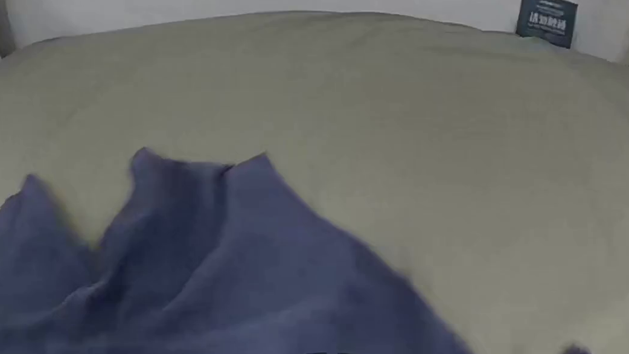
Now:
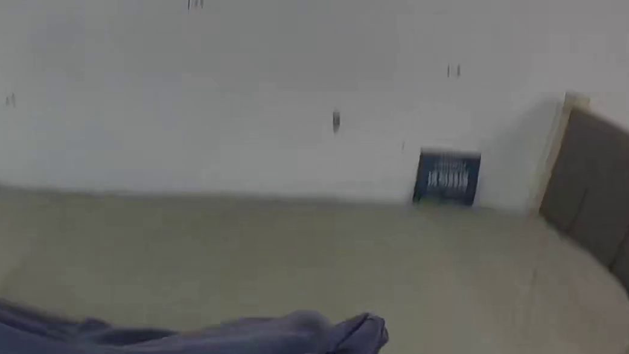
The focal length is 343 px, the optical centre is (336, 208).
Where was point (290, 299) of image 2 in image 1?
[435, 65]
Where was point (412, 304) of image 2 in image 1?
[548, 83]
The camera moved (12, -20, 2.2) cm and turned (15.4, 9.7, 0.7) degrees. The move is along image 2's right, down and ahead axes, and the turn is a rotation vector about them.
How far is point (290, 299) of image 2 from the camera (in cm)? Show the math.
Same point in image 1: (435, 65)
Lens distortion: too large to triangulate
Depth: about 46.4 cm
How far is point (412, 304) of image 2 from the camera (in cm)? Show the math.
Same point in image 1: (548, 83)
Lens distortion: too large to triangulate
Depth: about 47.4 cm
